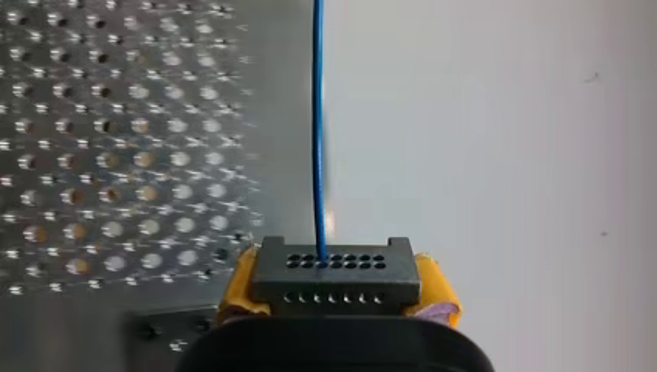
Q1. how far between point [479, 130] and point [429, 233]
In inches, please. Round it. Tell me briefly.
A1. My estimate is 3 in.

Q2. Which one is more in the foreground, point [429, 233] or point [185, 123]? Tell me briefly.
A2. Point [185, 123] is closer to the camera.

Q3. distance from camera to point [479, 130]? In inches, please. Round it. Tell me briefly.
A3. Roughly 13 in from the viewpoint.

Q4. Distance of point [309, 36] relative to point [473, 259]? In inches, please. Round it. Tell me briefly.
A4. ~8 in

